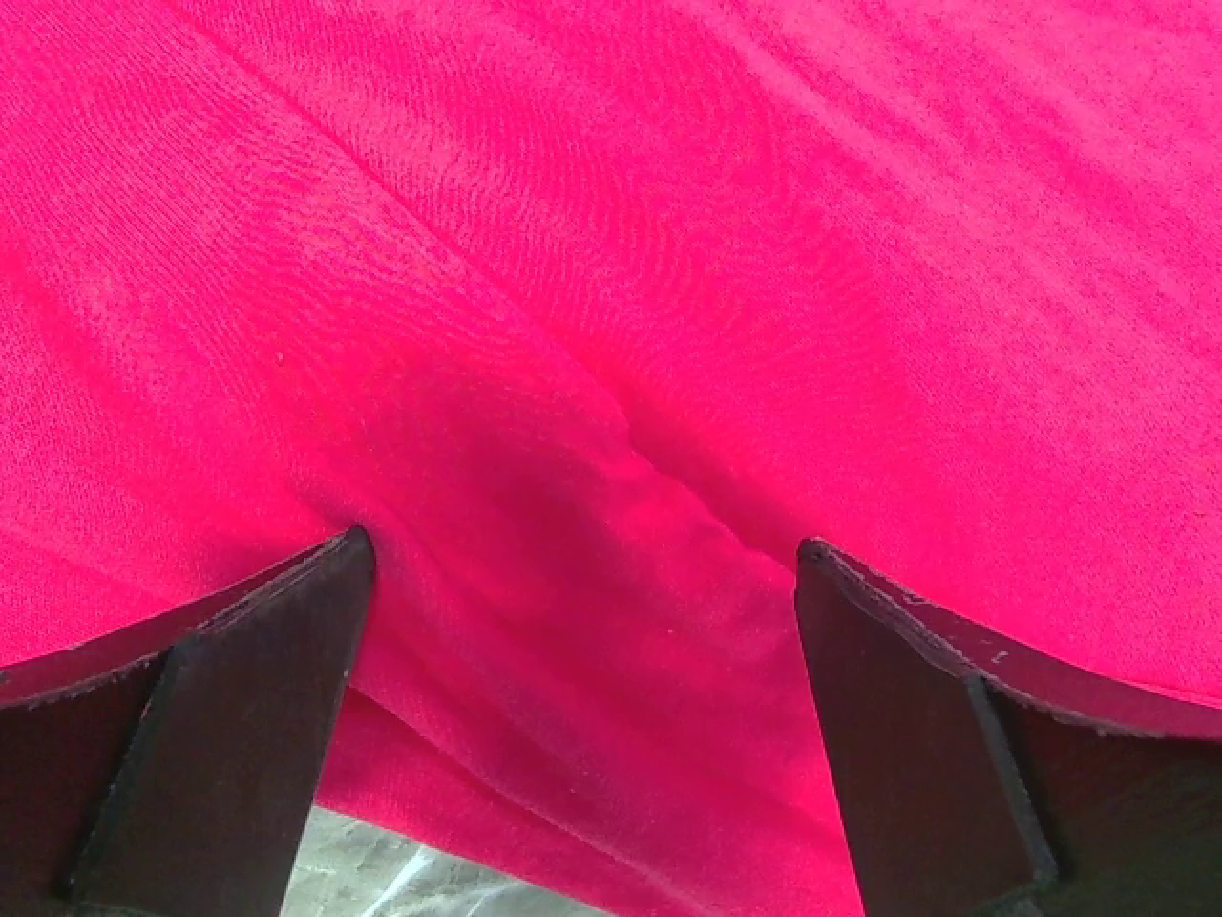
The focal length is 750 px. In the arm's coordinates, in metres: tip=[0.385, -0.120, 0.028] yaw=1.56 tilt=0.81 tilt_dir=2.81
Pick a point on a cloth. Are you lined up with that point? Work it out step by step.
Cloth: pixel (604, 300)
Spot straight below the gripper: (562, 538)
Gap right in the picture ~ 0.009 m
Gap up in the picture ~ 0.051 m
Picture right, in the arm's axes = (cos(yaw), sin(yaw)) = (cos(1.56), sin(1.56)) = (0.011, 1.000)
Picture up, in the arm's axes = (-sin(yaw), cos(yaw)) = (-1.000, 0.011)
Move = gap right * picture right + gap up * picture up = 0.009 * (0.011, 1.000) + 0.051 * (-1.000, 0.011) = (-0.051, 0.010) m
Goal = tip + move = (0.385, -0.120) + (-0.051, 0.010) = (0.334, -0.110) m
Length of the move = sqrt((-0.051)**2 + 0.010**2) = 0.052 m
Lined up (within 0.02 m)? 0.052 >= 0.02, so no
